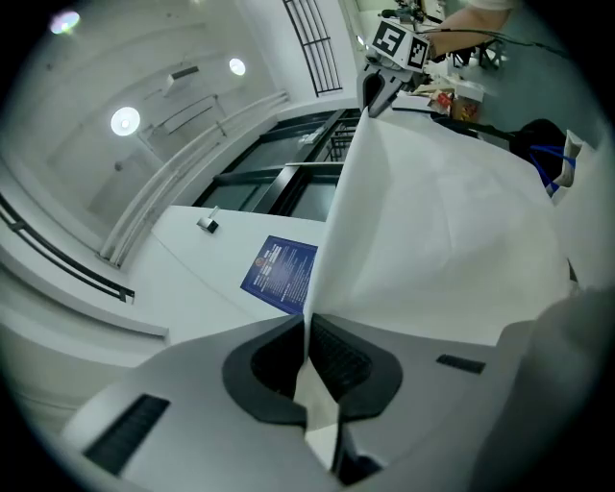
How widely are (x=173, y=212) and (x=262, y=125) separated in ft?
10.879

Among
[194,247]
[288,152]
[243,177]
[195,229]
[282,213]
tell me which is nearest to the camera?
[194,247]

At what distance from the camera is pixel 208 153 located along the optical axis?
2.516 metres

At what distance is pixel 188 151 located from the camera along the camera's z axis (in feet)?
7.042

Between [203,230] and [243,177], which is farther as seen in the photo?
[243,177]

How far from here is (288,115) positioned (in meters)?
3.375

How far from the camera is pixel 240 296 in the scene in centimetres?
62.4

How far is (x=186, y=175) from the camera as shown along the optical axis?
2270 millimetres

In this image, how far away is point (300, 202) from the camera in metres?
1.549

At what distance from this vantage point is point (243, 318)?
1.853 feet

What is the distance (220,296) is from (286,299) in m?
0.379

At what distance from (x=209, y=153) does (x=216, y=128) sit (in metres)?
0.635

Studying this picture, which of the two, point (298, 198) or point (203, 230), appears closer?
point (203, 230)

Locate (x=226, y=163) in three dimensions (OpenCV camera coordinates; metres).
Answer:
(-1.791, -1.780, 2.771)

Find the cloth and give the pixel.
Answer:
[442, 232]

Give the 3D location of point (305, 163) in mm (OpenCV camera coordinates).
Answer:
(-20, -920, 1556)

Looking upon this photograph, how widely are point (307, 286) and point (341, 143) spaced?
2.154 metres

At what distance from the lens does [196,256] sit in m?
0.893
